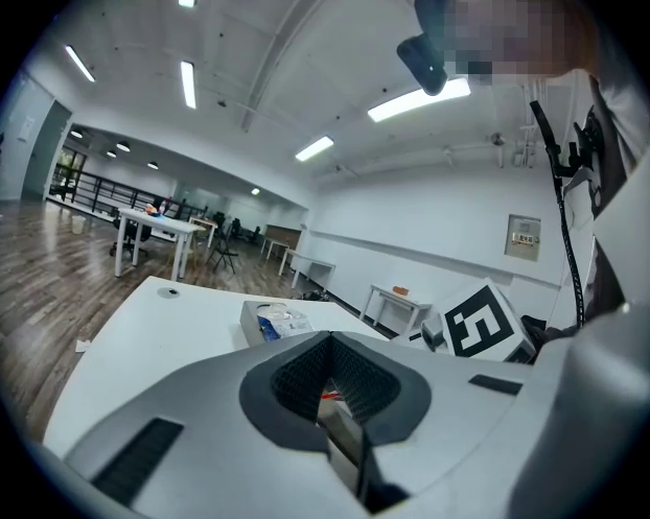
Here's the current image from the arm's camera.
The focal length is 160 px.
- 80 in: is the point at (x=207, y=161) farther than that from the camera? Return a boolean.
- true
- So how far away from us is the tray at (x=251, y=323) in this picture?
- Depth: 30.3 cm.
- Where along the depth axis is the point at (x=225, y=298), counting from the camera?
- 45.7 cm from the camera.
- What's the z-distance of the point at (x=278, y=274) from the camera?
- I'd say 401.0 cm.
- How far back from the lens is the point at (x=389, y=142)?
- It's about 237.6 cm away.
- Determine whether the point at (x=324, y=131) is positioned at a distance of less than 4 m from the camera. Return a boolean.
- true
